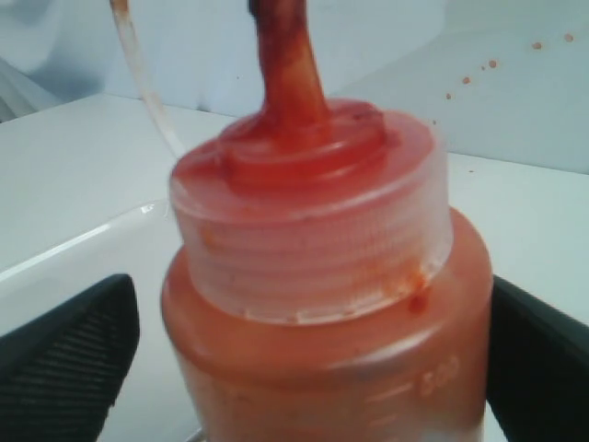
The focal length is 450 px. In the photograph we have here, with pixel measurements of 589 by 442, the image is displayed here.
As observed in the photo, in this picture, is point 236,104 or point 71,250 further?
point 236,104

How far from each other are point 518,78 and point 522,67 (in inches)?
0.40

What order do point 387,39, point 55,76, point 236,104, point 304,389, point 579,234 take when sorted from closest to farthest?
point 304,389 < point 579,234 < point 387,39 < point 236,104 < point 55,76

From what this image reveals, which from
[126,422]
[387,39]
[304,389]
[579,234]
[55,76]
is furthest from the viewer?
[55,76]

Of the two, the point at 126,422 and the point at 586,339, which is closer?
the point at 586,339

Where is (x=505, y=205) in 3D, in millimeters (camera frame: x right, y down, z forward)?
(181, 2, 390)

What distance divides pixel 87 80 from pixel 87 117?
0.22 m

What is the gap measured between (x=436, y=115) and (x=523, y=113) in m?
0.09

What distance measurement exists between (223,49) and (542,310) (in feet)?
2.18

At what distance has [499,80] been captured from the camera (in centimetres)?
42.1

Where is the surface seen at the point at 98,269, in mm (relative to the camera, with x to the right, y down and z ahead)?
(-166, 56, 388)

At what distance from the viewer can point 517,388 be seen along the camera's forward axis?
0.09 metres

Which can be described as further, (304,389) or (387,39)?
(387,39)

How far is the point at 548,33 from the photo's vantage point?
0.38 meters

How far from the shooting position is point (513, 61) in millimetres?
405

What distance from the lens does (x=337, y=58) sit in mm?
526

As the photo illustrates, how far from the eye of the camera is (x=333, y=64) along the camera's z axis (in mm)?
534

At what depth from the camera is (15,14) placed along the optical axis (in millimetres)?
1098

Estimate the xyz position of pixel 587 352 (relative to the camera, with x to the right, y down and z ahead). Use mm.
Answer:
(47, 24, 73)

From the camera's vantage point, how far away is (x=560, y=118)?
0.40 m

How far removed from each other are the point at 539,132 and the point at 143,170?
0.45 metres

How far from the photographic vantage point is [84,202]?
0.52m

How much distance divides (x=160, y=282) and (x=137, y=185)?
21.4 centimetres
